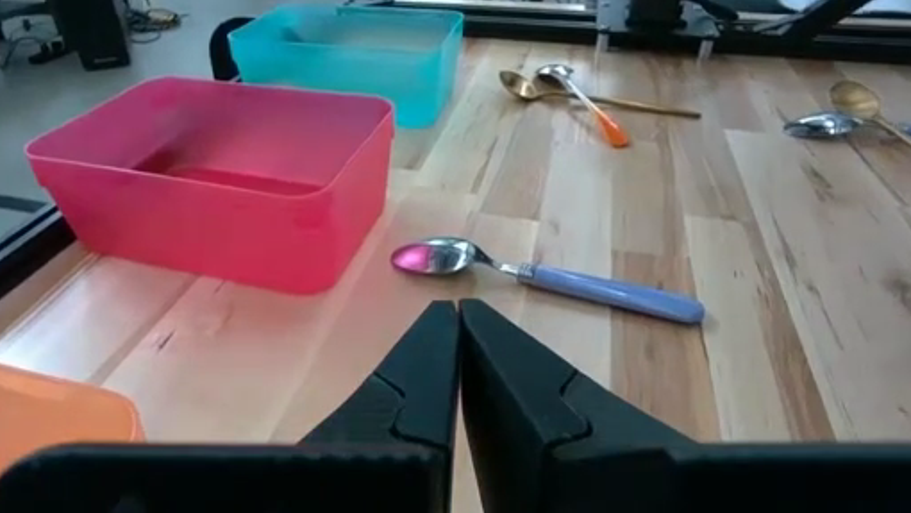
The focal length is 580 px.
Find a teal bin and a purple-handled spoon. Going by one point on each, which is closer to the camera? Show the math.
Teal bin: at (354, 58), depth: about 46.3 cm
Purple-handled spoon: at (549, 274), depth: about 31.0 cm
Comparison: 31.0 < 46.3
Answer: purple-handled spoon
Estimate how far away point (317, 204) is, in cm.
27.6
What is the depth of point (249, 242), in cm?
29.6
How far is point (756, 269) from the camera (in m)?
0.323
